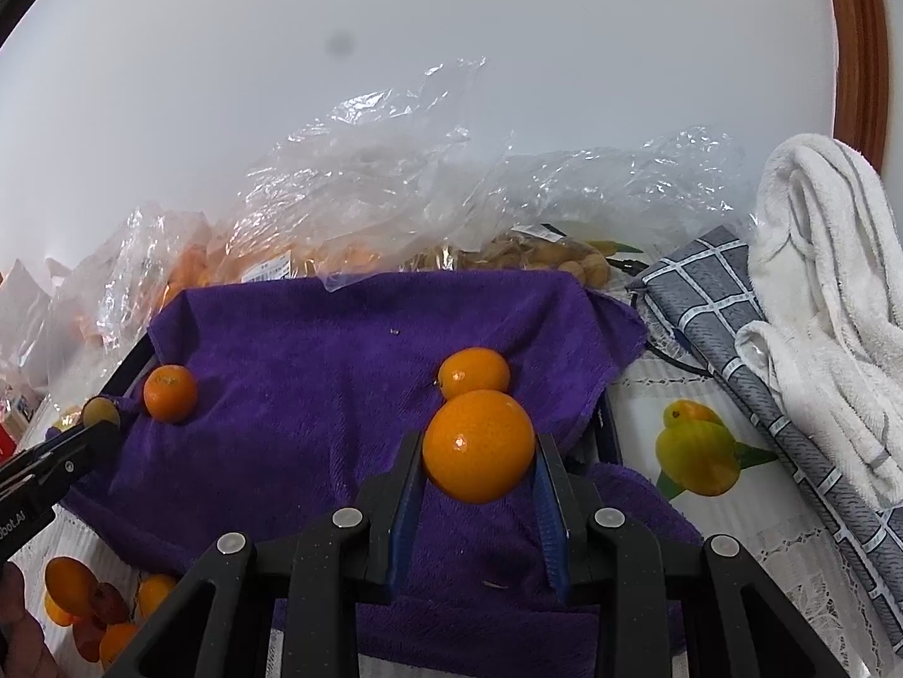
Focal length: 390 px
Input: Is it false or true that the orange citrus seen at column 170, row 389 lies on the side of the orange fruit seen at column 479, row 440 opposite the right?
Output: true
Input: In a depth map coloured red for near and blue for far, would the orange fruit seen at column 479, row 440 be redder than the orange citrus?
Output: yes
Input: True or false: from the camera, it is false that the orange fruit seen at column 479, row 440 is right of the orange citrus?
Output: false
